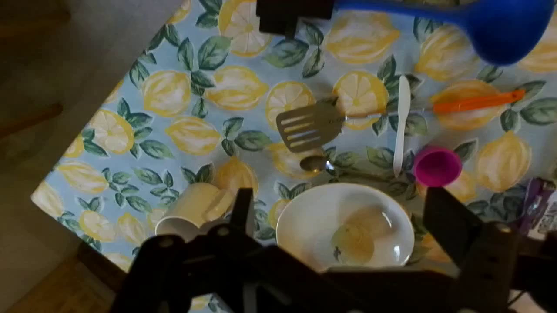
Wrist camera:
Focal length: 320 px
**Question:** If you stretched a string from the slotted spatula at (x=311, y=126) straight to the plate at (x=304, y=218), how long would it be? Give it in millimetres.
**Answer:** 160 mm

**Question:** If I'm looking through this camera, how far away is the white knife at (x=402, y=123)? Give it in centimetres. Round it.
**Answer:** 43 cm

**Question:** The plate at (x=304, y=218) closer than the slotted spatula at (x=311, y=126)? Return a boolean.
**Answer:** False

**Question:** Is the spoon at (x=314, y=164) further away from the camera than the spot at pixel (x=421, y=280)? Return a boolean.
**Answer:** True

